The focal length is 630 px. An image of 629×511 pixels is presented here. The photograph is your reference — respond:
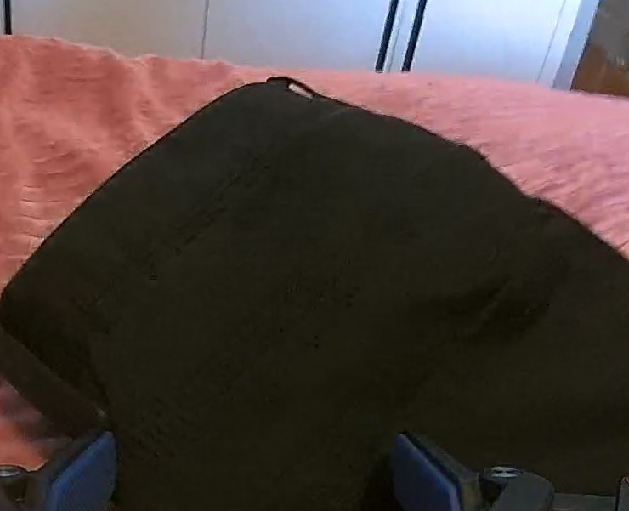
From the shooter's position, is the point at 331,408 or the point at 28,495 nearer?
the point at 28,495

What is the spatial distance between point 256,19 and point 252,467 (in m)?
1.230

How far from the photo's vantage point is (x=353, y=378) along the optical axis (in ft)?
0.537

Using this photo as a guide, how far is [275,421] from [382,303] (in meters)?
0.048

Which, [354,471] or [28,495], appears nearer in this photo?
[28,495]

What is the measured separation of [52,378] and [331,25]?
128.2cm

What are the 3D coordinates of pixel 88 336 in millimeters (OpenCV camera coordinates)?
(-59, 21, 159)

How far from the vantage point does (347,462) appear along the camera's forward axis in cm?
15.0

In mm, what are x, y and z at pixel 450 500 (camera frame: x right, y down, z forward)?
(25, 44, 107)

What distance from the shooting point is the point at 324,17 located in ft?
4.233

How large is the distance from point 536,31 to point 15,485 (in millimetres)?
1596

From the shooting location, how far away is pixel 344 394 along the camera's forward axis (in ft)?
0.528

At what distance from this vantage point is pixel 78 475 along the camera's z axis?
0.355ft

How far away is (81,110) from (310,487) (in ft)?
0.779

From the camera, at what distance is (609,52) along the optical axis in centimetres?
258.4

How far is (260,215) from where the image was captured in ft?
0.650

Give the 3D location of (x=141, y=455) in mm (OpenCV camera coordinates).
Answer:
(-41, 48, 143)

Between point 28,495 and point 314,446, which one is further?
point 314,446

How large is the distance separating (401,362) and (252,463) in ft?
0.162

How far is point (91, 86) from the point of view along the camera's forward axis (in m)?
0.324

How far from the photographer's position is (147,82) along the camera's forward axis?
0.335m
